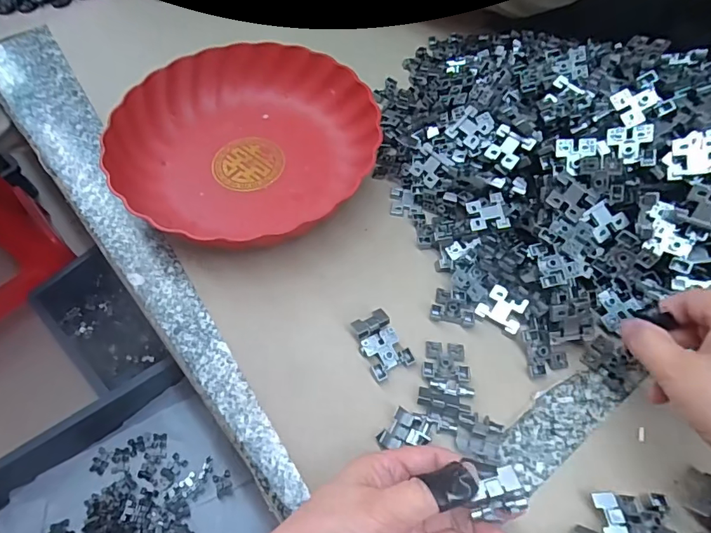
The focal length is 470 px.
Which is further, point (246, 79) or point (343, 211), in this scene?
point (246, 79)

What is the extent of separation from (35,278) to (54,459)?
0.50 m

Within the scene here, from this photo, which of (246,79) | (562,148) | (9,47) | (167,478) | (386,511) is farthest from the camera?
(167,478)

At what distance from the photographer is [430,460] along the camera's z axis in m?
0.28

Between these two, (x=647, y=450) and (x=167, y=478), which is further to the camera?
(x=167, y=478)

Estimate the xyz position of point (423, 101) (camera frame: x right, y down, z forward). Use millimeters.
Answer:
(65, -162, 473)

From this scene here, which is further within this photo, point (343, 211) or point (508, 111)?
point (343, 211)

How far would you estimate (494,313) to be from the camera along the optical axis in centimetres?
37.0

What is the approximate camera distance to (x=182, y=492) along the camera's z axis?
87.3 centimetres

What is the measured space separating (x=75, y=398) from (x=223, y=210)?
1332mm

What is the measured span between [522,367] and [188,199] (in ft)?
1.04

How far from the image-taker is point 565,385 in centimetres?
35.1

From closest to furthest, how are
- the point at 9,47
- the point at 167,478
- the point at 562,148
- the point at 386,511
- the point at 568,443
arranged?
the point at 386,511 → the point at 568,443 → the point at 562,148 → the point at 9,47 → the point at 167,478

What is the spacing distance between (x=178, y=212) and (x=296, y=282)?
0.13 m

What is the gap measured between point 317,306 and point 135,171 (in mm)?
221

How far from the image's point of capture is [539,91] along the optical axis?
0.42m

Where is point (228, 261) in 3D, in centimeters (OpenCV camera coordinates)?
(-11.1, -0.4, 40.2)

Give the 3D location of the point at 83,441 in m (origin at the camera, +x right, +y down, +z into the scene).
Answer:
(-0.559, 0.359, 0.925)

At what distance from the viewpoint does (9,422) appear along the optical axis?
1.31 meters

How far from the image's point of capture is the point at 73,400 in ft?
4.65

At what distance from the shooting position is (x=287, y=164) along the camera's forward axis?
461 millimetres

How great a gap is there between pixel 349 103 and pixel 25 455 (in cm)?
92.9

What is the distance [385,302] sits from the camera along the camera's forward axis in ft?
1.26
